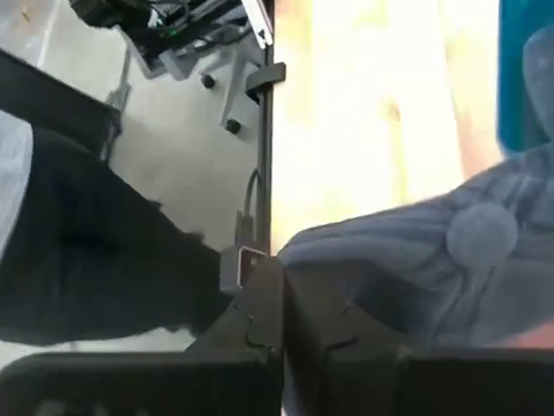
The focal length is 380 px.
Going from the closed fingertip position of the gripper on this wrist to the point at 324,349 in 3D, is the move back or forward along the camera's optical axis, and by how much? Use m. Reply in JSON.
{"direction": "back", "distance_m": 0.046}

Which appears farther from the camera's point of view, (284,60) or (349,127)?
(284,60)

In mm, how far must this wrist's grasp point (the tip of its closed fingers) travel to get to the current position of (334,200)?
290

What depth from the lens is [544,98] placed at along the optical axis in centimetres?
27.2

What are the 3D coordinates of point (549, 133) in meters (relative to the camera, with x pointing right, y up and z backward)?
(0.183, 0.050, -0.267)

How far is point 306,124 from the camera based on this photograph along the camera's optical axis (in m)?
0.445

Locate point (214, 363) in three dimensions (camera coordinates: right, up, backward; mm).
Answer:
(-6, -15, -34)

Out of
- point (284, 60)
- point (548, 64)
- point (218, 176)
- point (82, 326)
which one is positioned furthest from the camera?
point (218, 176)

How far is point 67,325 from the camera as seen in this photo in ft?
1.899

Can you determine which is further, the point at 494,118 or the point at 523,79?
the point at 494,118

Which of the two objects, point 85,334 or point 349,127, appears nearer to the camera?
point 349,127

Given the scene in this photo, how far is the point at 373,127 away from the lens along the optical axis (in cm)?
39.4

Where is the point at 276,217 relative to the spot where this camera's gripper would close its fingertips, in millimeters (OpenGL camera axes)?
(-3, 8, -315)

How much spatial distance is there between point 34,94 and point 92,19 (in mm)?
1740

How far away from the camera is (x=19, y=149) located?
52.7 centimetres

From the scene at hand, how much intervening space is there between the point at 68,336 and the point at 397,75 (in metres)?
0.615

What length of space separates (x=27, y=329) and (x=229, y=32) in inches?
23.77

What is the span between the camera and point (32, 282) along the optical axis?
0.538m

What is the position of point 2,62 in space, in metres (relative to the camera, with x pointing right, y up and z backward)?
(-1.436, 0.761, -1.830)

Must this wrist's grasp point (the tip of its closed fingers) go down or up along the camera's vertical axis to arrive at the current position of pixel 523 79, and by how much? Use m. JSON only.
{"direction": "up", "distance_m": 0.112}

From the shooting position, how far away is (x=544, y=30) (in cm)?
30.2

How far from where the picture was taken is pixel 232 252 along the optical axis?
0.379m

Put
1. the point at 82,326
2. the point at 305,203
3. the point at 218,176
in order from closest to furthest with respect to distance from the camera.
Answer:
the point at 305,203 < the point at 82,326 < the point at 218,176

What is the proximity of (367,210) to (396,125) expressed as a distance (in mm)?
90

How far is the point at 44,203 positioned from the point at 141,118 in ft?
6.187

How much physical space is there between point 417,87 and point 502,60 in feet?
0.348

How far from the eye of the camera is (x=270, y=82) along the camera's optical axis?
0.491 metres
